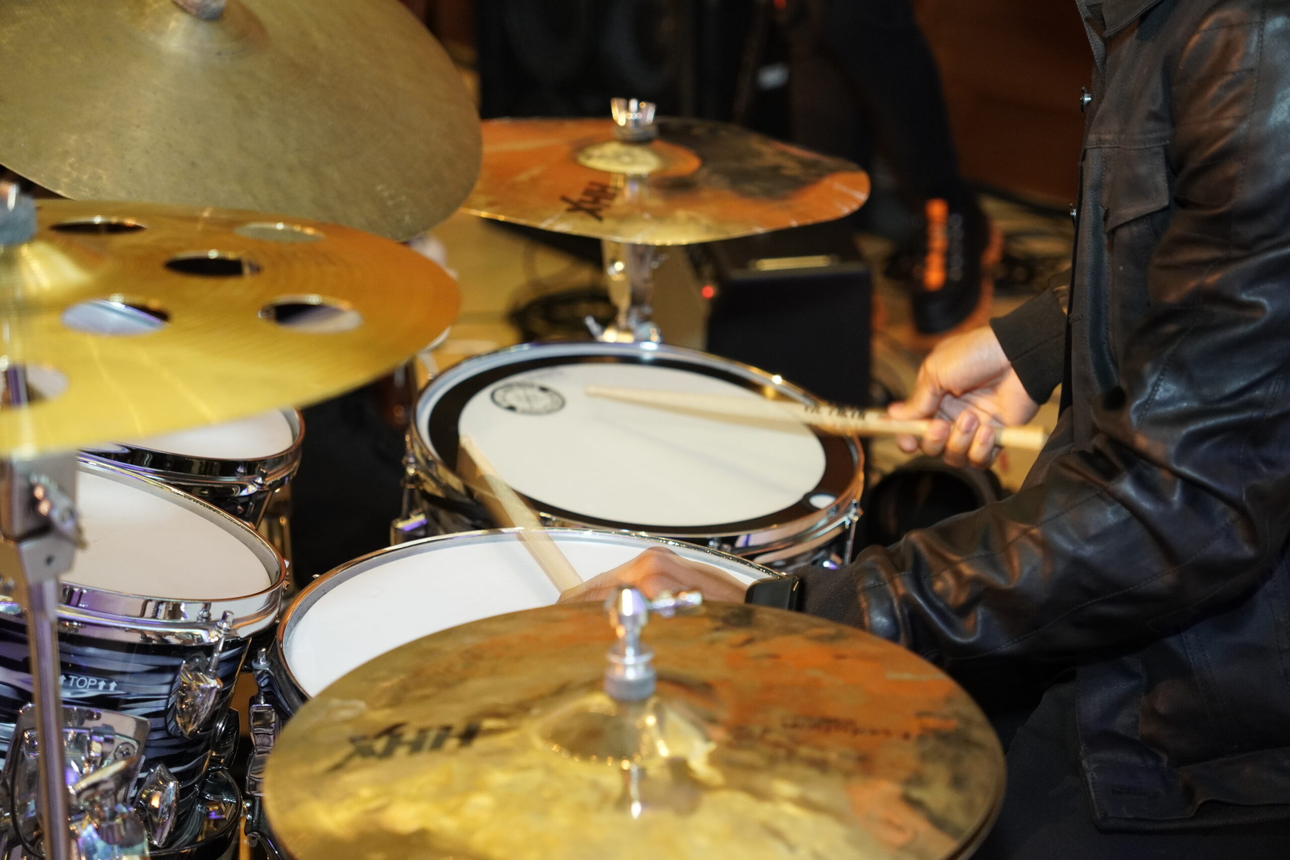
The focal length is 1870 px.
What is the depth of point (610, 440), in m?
1.50
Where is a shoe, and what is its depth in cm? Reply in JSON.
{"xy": [951, 264], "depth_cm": 272.5}
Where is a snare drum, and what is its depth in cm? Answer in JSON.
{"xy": [434, 598], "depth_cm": 127.8}
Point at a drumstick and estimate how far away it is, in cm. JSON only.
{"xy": [804, 413], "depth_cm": 150.3}
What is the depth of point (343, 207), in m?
1.30
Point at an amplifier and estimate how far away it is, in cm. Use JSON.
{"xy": [792, 307], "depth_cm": 214.2}
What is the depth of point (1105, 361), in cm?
122.5
